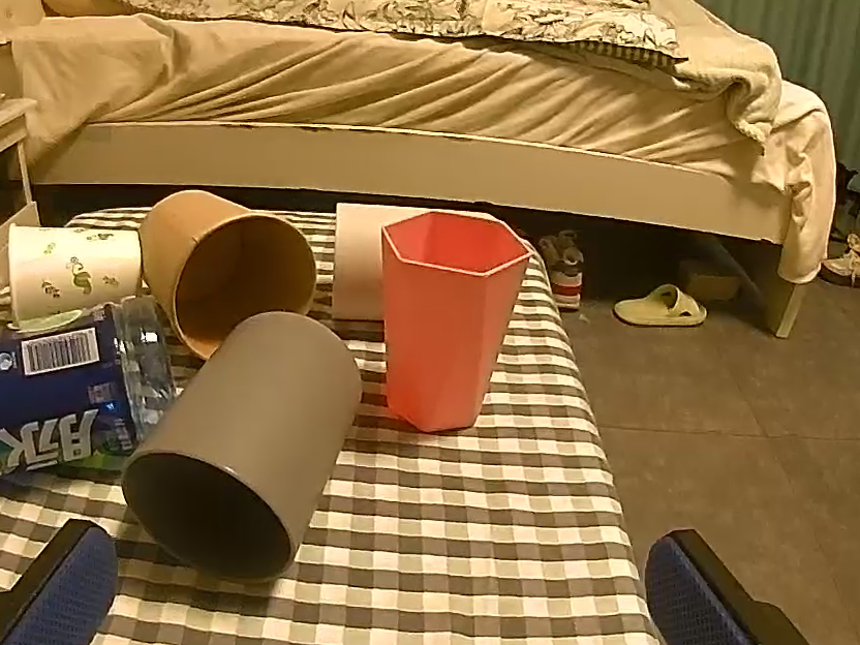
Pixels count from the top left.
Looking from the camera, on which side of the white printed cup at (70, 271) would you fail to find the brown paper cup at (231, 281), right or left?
left
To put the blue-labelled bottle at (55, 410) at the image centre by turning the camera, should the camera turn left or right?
left
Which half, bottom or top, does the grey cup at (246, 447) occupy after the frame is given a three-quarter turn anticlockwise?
top
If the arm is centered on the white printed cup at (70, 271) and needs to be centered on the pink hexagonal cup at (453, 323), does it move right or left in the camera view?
right
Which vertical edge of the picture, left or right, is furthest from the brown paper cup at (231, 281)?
right
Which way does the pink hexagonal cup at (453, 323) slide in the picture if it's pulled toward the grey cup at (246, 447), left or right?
left
